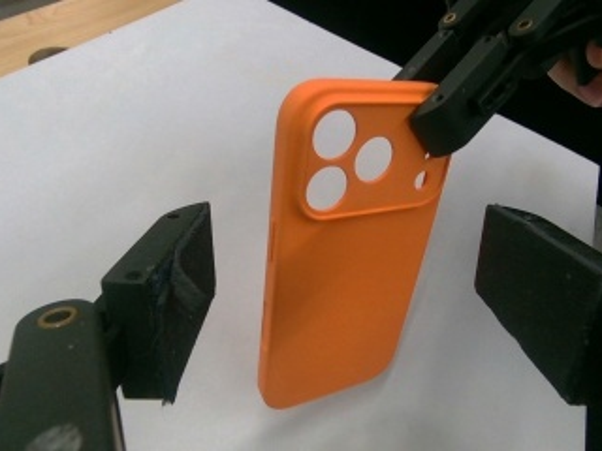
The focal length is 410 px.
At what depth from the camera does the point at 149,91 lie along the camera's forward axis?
1.192ft

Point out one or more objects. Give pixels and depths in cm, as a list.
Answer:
- case [348,254]: 16.4 cm

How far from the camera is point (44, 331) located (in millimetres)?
62

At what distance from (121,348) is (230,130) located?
12.04 inches

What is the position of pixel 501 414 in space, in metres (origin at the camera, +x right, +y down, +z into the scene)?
(0.124, 0.117, 0.250)

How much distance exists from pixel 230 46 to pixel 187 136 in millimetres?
154

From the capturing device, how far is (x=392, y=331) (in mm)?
205

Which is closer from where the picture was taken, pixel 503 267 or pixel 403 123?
pixel 503 267

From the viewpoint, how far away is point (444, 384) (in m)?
0.254

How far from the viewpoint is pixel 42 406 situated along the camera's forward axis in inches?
1.87

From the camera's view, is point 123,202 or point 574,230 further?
point 574,230

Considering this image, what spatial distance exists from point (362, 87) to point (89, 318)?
0.105m

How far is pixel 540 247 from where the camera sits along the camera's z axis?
0.279 ft

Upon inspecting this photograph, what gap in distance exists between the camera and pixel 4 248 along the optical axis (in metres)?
0.247

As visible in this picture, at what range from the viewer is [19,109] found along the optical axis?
316 millimetres

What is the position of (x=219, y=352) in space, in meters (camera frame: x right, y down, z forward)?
(-0.047, 0.074, 0.237)

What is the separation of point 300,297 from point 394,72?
39.1 cm

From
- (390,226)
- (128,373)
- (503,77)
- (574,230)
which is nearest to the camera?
(128,373)
